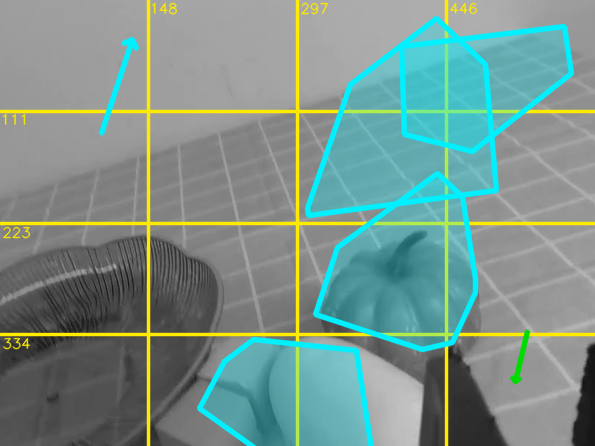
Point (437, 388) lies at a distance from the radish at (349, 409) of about 19 cm.
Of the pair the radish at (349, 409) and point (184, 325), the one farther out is point (184, 325).
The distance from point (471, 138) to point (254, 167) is 20 cm.
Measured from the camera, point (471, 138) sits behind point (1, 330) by 13 cm.
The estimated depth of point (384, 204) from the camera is 54 cm.
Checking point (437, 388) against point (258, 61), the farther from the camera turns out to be point (258, 61).
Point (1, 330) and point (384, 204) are 30 cm apart.
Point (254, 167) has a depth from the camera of 67 cm.
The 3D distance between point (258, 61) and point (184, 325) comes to 39 cm.
